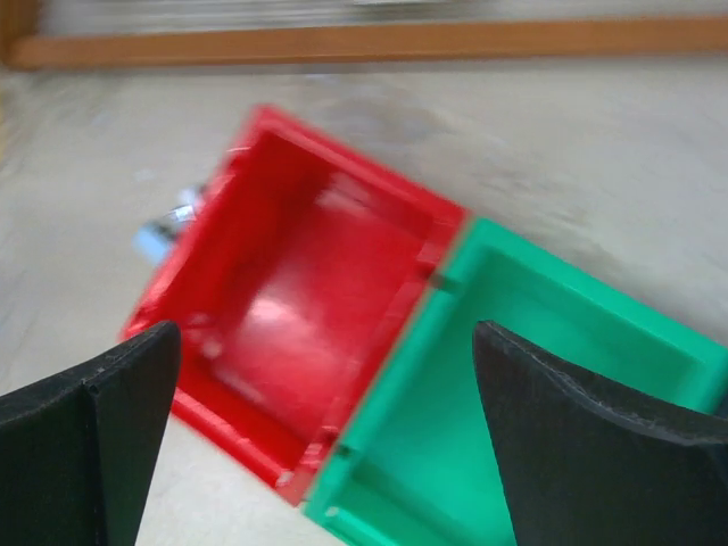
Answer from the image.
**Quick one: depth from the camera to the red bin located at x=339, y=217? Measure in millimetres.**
roughly 314 mm

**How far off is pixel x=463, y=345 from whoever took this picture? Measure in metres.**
roughly 0.298 m

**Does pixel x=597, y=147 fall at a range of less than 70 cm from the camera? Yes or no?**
yes

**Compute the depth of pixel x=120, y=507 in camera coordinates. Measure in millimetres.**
roughly 103 mm

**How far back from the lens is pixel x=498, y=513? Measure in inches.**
roughly 11.3 in

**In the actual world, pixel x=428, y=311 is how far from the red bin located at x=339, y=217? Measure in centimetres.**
roughly 10.9 cm

